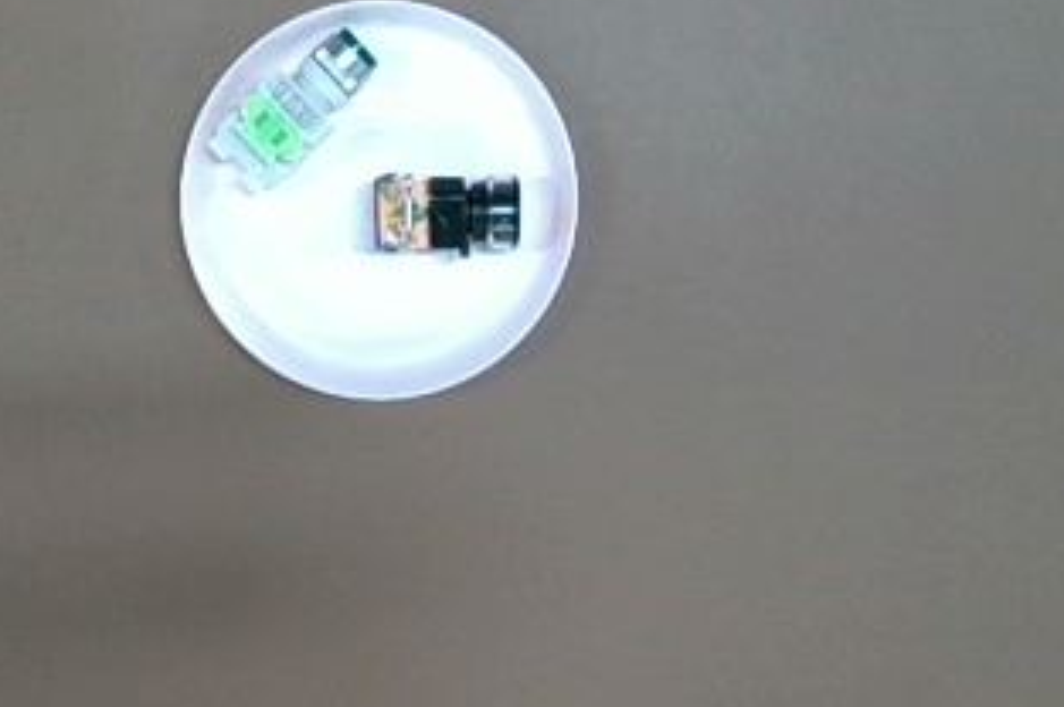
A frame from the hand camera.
Determine whether the pink plate located at (358, 331) is narrower than 12 inches. Return a boolean.
True
Estimate how far from the lens the pink plate located at (358, 331) is. In inches, please.
24.9 inches.
Between the orange switch located at (450, 209) and the pink plate located at (358, 331), what's the distance (inches)?
2.9 inches.
